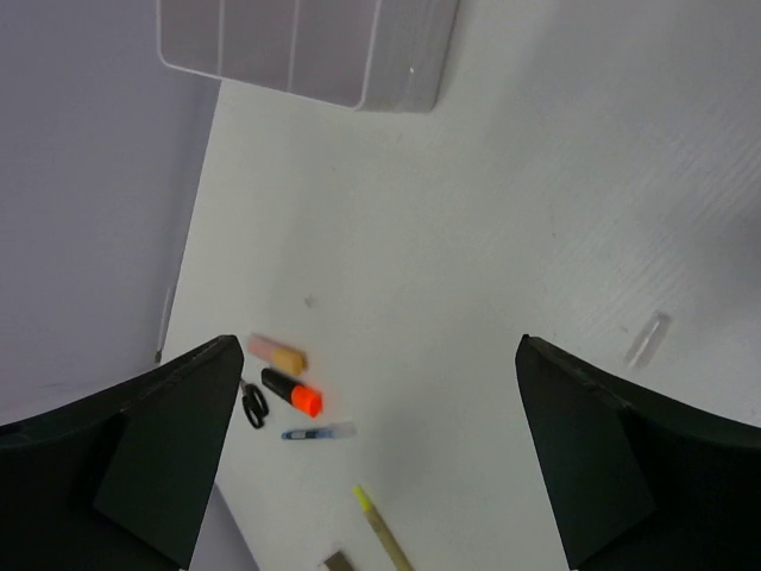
How far to the side of the end effector does the yellow highlighter seen at column 378, row 526 lie in millimeters? Answer: 2 right
If we only count the gripper's forward direction, how far is the blue pen from the fingertips in millimeters? Answer: 121
how far sideways is the blue pen from the tool tip
In millimeters, please. Answer: 36 left
